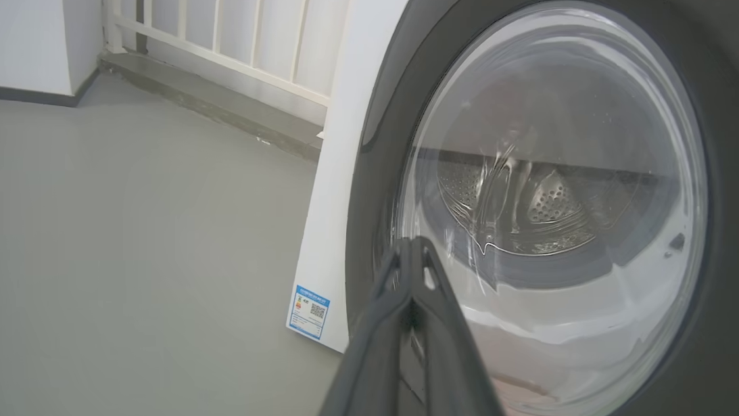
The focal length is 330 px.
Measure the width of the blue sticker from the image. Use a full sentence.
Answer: To grasp the blue sticker, the gripper must open about 7 cm.
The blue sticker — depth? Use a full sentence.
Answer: The camera depth at the blue sticker is 60 cm.
